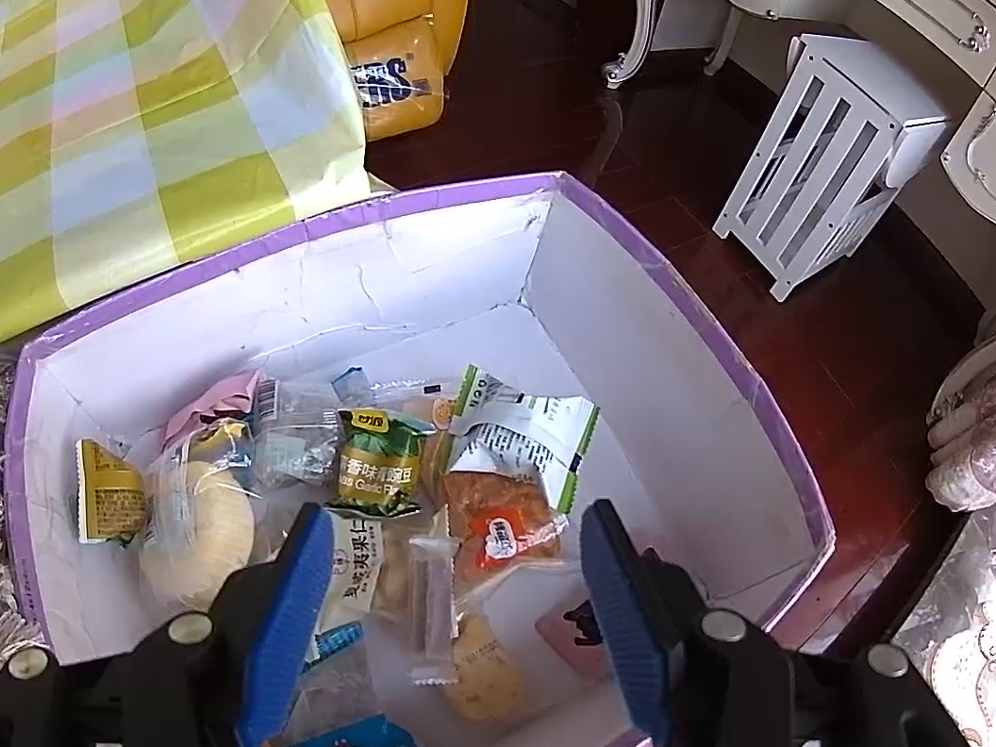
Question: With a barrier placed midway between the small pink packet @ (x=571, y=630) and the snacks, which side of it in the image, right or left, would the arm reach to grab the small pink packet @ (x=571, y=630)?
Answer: right

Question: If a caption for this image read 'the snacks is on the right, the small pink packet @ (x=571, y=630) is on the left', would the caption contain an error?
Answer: yes

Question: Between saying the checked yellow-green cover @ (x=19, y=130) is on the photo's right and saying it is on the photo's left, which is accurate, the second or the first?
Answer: the second

